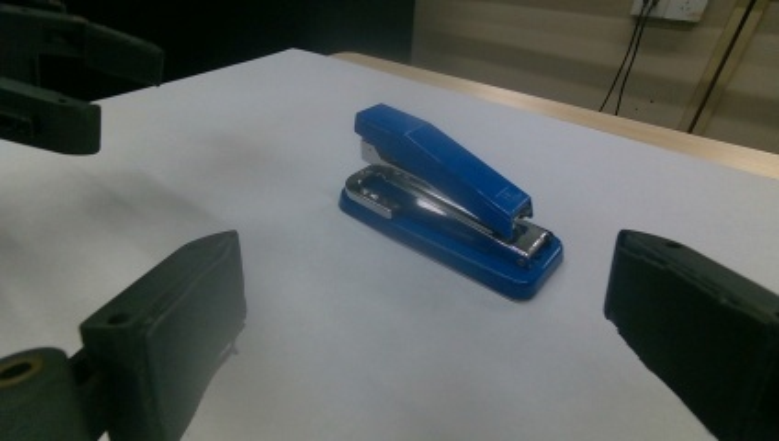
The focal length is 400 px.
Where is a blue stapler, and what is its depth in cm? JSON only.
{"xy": [429, 195], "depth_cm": 22.5}
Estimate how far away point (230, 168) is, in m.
0.30
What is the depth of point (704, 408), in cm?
6.8
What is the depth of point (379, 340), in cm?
17.8
